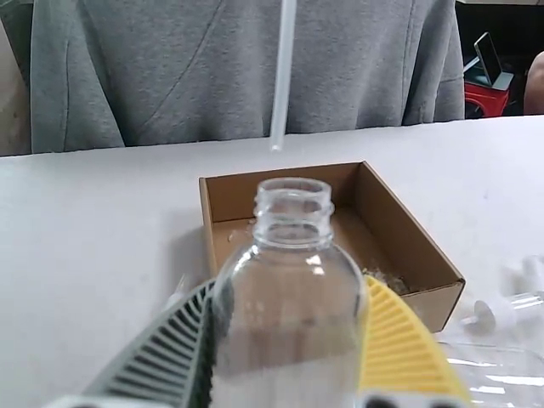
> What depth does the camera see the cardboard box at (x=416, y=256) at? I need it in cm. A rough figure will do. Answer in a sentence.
In camera coordinates, the cardboard box at (x=416, y=256) has a depth of 30 cm.
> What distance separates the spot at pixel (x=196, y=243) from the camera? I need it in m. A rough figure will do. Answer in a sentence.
The spot at pixel (x=196, y=243) appears at a camera distance of 0.36 m.
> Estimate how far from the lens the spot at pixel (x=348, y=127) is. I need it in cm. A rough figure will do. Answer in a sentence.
The spot at pixel (x=348, y=127) has a depth from the camera of 54 cm.
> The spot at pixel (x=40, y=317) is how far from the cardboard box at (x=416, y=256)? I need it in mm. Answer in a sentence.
A straight line from the cardboard box at (x=416, y=256) to the spot at pixel (x=40, y=317) would be 296 mm long.
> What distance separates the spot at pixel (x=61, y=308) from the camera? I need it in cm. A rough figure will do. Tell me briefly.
The depth of the spot at pixel (x=61, y=308) is 30 cm.
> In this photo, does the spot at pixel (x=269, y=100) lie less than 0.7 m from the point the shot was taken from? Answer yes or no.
Yes
